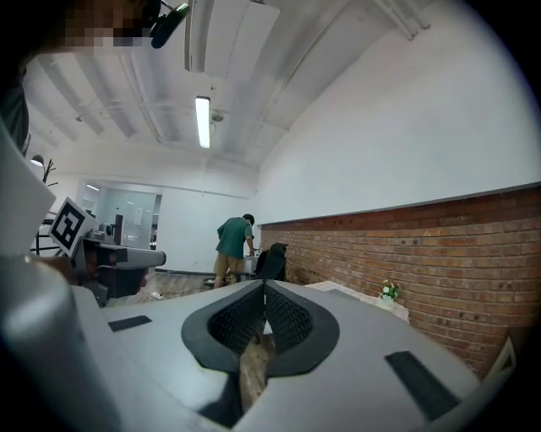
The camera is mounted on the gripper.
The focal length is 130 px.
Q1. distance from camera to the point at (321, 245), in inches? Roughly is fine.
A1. 55 inches.

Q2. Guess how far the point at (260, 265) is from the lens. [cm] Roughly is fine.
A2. 211 centimeters.

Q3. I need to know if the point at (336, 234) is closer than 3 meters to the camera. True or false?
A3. True.

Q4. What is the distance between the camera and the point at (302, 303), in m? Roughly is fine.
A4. 0.07 meters.

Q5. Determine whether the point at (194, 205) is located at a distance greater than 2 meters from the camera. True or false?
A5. True.

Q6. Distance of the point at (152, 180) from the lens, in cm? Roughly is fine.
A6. 269 centimeters.

